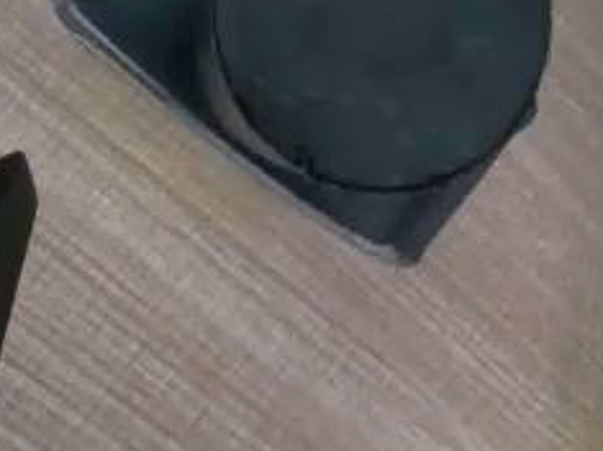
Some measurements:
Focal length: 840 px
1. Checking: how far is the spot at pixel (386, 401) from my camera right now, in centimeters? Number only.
21.9
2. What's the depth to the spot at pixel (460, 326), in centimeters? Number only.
22.1
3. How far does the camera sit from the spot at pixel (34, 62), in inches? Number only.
7.6
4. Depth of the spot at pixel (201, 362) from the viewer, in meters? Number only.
0.209
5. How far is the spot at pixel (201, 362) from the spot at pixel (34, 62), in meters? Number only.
0.083
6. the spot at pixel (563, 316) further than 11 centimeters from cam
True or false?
True.
